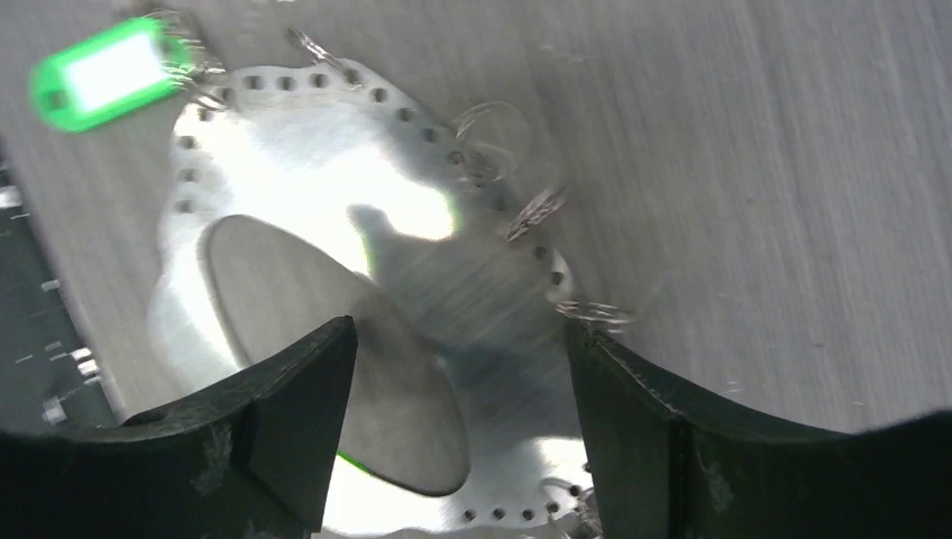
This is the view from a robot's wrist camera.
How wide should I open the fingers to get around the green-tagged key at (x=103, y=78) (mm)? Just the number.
23
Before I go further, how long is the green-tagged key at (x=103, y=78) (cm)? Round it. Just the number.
5
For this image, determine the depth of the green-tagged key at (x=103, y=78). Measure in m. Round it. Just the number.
0.14
